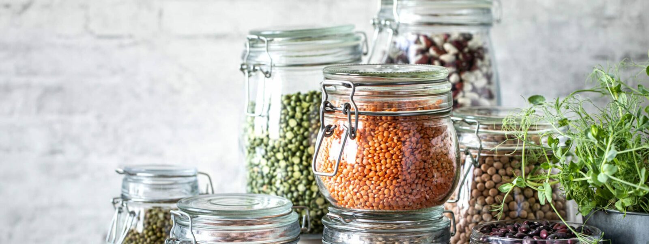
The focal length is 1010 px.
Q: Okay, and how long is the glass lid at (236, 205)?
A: 8.9 centimeters.
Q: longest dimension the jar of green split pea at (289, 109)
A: 18.3 centimeters.
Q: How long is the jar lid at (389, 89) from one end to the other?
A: 9.5 centimeters.
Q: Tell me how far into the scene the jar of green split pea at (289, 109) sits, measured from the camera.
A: 86.9 centimeters.
